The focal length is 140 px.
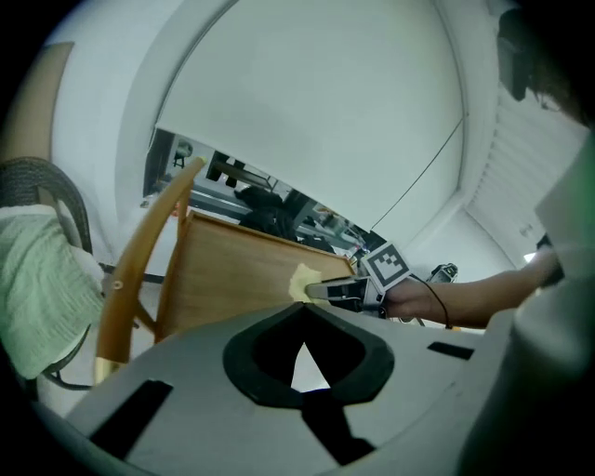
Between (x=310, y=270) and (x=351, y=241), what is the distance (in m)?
1.818

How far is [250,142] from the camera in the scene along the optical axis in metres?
0.498

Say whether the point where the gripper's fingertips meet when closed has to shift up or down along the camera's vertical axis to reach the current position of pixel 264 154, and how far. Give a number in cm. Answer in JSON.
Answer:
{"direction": "up", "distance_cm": 40.8}

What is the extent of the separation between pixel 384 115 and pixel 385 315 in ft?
3.078

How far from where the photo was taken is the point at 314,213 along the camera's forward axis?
66.23 inches

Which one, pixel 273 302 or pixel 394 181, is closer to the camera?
pixel 273 302

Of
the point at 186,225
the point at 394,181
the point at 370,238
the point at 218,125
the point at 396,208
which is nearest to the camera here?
the point at 186,225

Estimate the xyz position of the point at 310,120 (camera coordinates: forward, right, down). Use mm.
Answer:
(508, 44, -501)

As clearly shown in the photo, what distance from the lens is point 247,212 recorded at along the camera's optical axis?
85.9 centimetres

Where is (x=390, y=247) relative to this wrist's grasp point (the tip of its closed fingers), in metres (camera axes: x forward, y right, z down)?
(0.093, 0.137, -0.034)

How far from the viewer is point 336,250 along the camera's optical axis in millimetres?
1440

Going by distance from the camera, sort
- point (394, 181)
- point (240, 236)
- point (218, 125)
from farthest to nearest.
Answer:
point (394, 181), point (218, 125), point (240, 236)

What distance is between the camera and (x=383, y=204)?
113.9 centimetres

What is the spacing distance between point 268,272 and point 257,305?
3.58 inches

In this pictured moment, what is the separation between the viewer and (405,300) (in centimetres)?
17.9

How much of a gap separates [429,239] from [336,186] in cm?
269.6

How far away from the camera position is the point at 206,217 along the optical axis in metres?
0.306

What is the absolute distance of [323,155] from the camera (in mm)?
653

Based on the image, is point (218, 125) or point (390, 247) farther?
point (218, 125)

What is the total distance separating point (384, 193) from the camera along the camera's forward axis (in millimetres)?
1039

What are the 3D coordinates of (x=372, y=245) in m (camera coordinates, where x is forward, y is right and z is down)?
(2.083, 1.149, 0.161)

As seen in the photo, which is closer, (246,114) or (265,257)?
(265,257)

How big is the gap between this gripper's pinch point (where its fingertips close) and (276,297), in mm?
219

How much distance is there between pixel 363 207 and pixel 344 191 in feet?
1.004

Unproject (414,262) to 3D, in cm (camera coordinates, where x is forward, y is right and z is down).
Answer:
(249.9, 244.6, 57.7)

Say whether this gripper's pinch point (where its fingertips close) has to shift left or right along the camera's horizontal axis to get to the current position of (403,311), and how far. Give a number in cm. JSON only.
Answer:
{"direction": "right", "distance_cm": 15.8}

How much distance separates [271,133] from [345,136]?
374mm
